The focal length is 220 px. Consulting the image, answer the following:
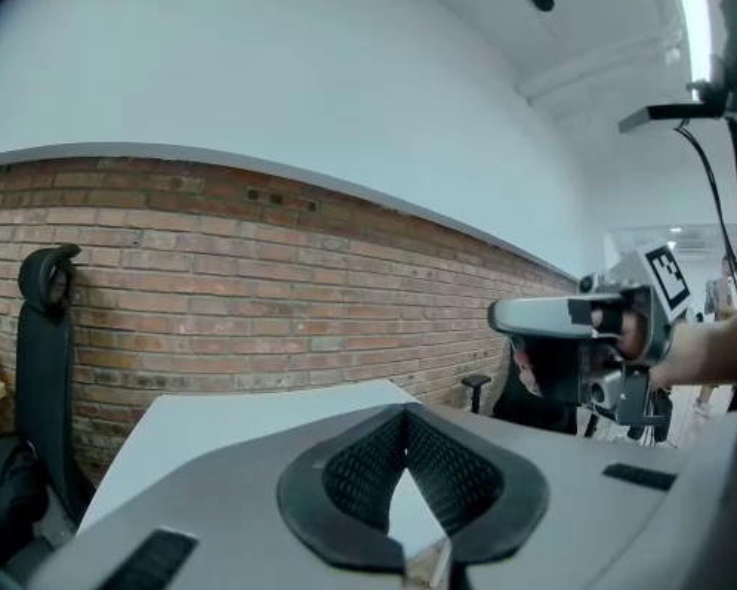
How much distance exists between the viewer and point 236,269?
62.9 centimetres

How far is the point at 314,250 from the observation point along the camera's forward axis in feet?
2.388

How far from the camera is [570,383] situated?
0.145 m

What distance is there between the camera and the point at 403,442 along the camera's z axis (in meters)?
0.096

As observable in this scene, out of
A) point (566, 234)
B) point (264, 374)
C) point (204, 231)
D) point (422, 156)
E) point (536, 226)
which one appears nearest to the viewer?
point (204, 231)

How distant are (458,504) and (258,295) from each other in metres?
0.705

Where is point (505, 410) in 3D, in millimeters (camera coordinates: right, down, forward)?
(764, 670, 1030)

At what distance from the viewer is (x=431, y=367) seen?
0.963 meters

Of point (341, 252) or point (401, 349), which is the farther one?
point (401, 349)

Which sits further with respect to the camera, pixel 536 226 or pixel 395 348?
pixel 536 226

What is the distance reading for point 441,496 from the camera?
0.070m

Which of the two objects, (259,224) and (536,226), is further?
(536,226)

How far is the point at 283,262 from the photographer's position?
0.689m

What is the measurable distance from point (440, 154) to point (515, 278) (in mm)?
963

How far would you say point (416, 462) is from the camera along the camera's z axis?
8.9 cm

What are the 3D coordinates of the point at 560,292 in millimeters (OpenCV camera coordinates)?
(1853, -43, 1692)

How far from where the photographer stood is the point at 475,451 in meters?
0.060

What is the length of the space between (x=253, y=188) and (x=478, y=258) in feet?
3.434

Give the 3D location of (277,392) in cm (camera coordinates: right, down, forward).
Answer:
(-30.2, 31.2, 68.1)

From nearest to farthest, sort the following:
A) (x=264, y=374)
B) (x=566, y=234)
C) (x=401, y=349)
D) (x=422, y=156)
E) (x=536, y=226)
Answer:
1. (x=264, y=374)
2. (x=422, y=156)
3. (x=401, y=349)
4. (x=536, y=226)
5. (x=566, y=234)

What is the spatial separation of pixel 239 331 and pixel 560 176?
96.12 inches

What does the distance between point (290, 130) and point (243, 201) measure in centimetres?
24.6

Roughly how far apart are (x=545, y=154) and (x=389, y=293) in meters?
1.724
